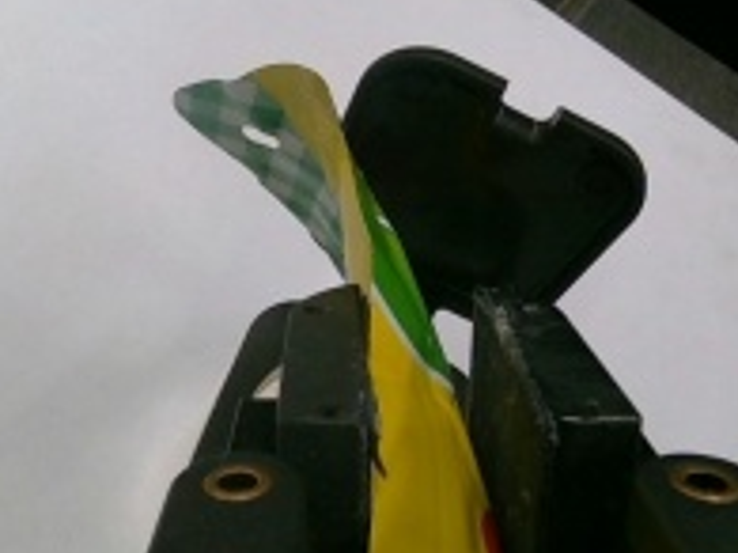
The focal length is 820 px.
The depth of the point at (376, 17) is 41 cm.
Between the point at (104, 225) and the point at (622, 20), the distance is 137 cm.
From the lens, the point at (66, 172) is about 32 cm away.
Between the point at (278, 240) and the point at (622, 20), the object deeper in the scene is the point at (622, 20).
From the viewpoint of this photo, the point at (512, 274) is 22 cm away.
